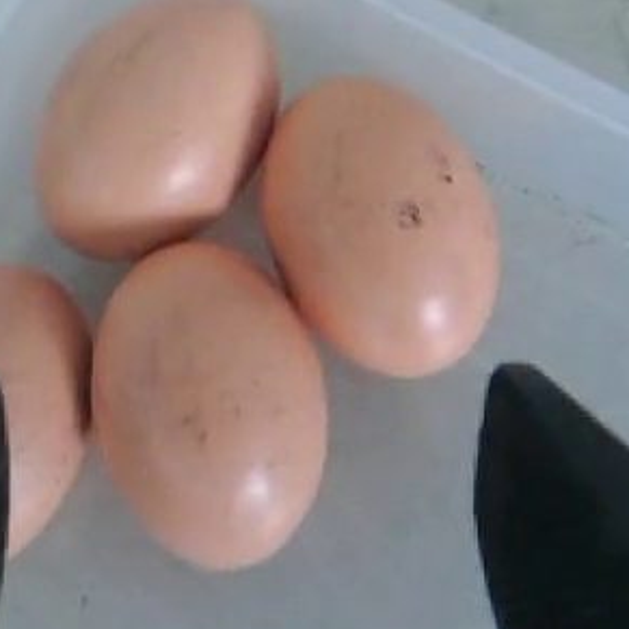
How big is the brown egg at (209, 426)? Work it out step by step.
Actual span ≈ 5.5 cm
Edges: (209, 243), (209, 567)
Span in pixels = 567 − 243 = 324 px
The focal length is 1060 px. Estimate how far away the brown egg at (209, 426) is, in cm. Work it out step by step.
Distance from the camera = focal length × actual span ÷ span in pixels = 1060 × 5.5 ÷ 324 = 18.0 cm
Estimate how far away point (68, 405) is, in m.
0.19
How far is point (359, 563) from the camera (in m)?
0.22
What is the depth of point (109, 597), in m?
0.22
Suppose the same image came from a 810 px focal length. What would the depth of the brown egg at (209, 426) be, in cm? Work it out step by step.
Distance from the camera = focal length × actual span ÷ span in pixels = 810 × 5.5 ÷ 324 = 13.8 cm
